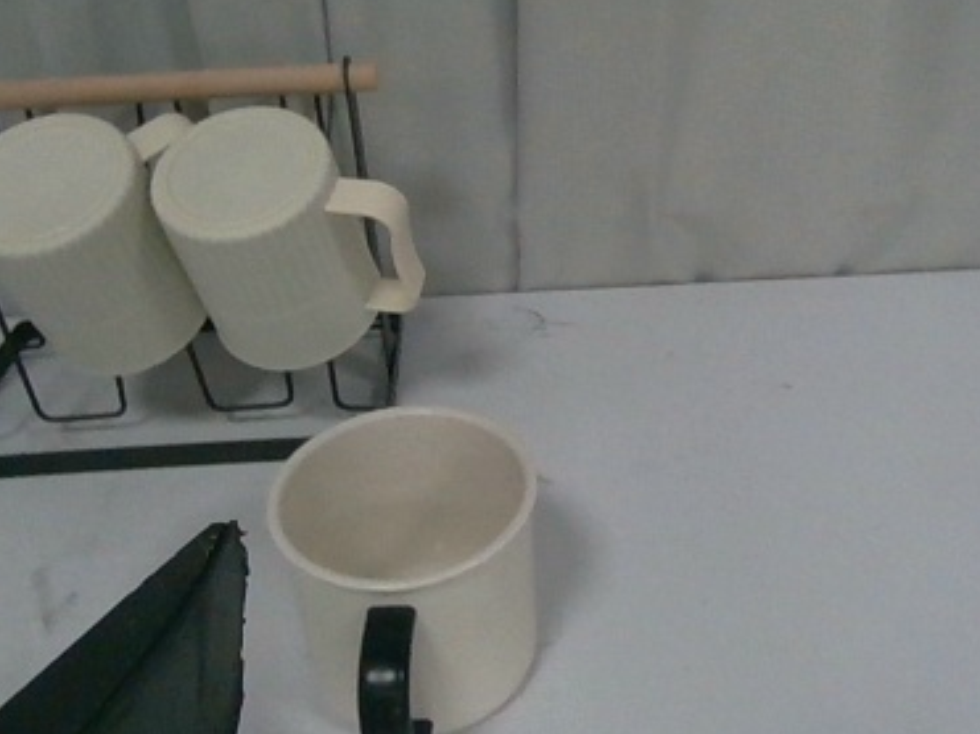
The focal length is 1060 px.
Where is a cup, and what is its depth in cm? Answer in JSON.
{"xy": [397, 516], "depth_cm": 43.6}
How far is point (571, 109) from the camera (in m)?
0.570
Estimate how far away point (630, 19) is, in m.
0.540
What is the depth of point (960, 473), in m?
0.504
